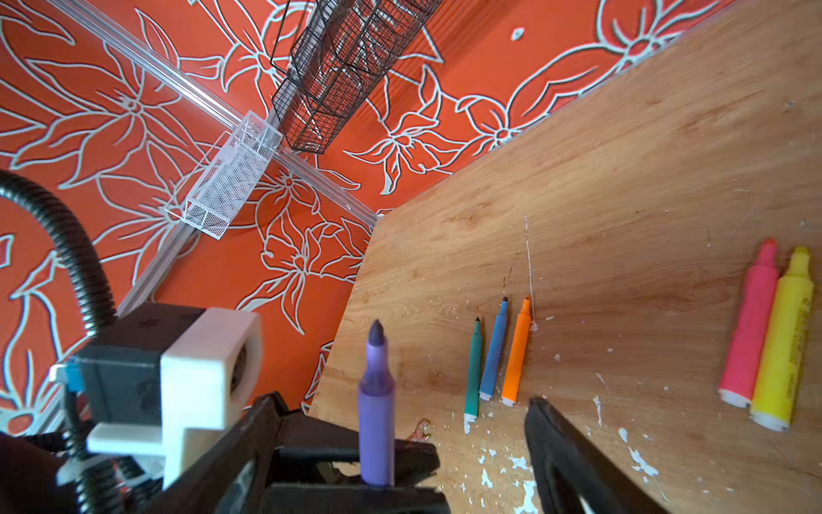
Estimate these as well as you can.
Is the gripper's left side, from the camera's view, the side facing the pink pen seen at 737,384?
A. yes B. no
B.
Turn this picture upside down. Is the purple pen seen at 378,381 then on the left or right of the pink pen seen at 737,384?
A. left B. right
B.
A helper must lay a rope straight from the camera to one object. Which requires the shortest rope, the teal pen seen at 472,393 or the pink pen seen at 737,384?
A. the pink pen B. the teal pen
A.
